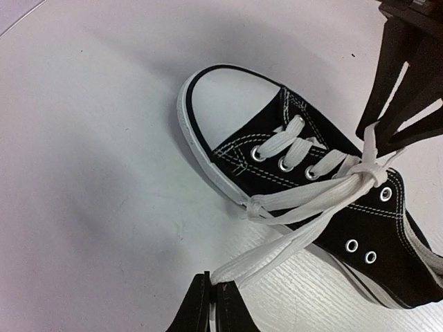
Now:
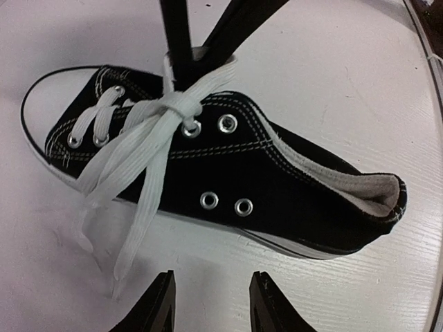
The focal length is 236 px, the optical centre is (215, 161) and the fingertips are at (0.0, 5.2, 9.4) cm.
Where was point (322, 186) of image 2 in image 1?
[417, 257]
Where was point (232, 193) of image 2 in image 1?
[367, 245]
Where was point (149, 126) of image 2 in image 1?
[355, 183]
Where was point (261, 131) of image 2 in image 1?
[401, 206]
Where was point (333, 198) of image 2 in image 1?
[420, 267]
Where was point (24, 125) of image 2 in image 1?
[190, 111]
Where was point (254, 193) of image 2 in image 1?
[379, 249]
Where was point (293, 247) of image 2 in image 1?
[379, 294]
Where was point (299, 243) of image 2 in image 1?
[387, 292]
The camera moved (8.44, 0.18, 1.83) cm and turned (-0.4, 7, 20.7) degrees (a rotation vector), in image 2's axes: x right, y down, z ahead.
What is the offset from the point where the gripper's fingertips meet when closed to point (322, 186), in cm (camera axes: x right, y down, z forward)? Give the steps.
In image 1: (417, 257)
Lens distortion: too large to triangulate
Depth by eye ≈ 11.0 cm
Right of the camera ≈ 5.4 cm
Down from the camera ≈ 1.2 cm
From the fingertips = (right, down, depth) - fingertips = (5.4, 1.2, 11.0) - (0.0, 5.2, 9.4) = (5.4, -4.0, 1.6) cm
If I closed now, would that point be between the fingertips? no
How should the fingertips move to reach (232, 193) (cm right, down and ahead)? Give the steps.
In image 1: (367, 245)
Lens distortion: too large to triangulate
Depth by eye ≈ 11.5 cm
Right of the camera = (x - centre x) × depth / focal length = (232 - 215) × 11.5 / 236 = 0.8 cm
Down from the camera = (y - centre y) × depth / focal length = (193 - 161) × 11.5 / 236 = 1.6 cm
From the fingertips = (right, down, depth) - fingertips = (0.8, 1.6, 11.5) - (0.0, 5.2, 9.4) = (0.8, -3.6, 2.1) cm
If I closed now, would that point be between the fingertips? no
